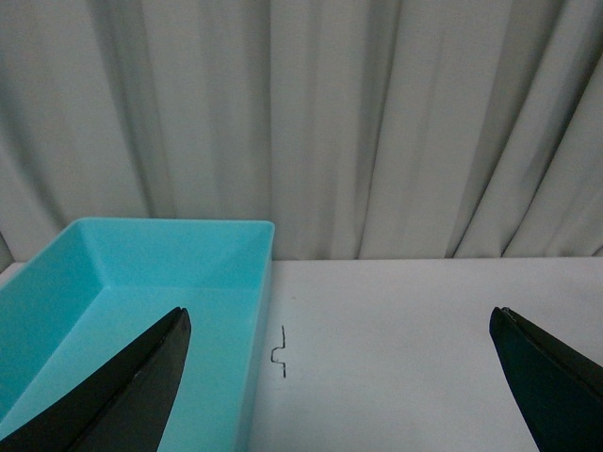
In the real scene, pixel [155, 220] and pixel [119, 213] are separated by seventy-eight millimetres, point to point.
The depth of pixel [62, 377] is three hundred seventy-seven millimetres.
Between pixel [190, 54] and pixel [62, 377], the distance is three hundred fifty-five millimetres.
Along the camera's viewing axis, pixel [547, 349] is eighty-one millimetres out.
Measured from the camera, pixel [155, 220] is four hundred forty-three millimetres away.
